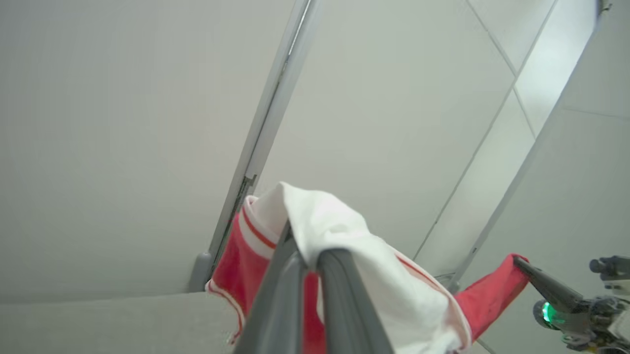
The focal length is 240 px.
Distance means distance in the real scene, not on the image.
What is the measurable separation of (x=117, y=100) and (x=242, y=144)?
10.14 inches

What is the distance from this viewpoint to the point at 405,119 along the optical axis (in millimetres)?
841

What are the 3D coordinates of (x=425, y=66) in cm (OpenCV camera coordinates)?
(37.0, -41.0, 78.7)

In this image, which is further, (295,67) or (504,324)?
(504,324)

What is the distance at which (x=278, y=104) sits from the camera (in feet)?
1.961

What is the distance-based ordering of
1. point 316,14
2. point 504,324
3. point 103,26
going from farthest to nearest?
point 504,324
point 316,14
point 103,26

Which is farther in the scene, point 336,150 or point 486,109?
point 486,109

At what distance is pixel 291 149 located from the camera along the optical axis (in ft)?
2.178

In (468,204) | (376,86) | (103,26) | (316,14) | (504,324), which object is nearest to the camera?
(103,26)

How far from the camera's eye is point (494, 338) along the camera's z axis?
3.360 ft

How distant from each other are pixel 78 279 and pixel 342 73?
2.674 feet

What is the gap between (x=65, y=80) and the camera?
15.02 inches

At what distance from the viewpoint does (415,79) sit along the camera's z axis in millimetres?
789

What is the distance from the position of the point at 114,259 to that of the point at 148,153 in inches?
10.89

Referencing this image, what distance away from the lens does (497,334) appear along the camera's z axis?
102.3 cm

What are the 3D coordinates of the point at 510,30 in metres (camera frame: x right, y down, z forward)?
(0.822, -0.666, 0.950)

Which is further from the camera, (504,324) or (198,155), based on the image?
(504,324)

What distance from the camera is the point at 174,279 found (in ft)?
2.139

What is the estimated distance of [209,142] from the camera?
1.826ft

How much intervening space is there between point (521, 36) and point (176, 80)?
1.358 m

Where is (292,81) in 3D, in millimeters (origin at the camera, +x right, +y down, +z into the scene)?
(-56, -265, 590)

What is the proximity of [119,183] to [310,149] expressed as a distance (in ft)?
1.510

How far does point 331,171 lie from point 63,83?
2.076 ft
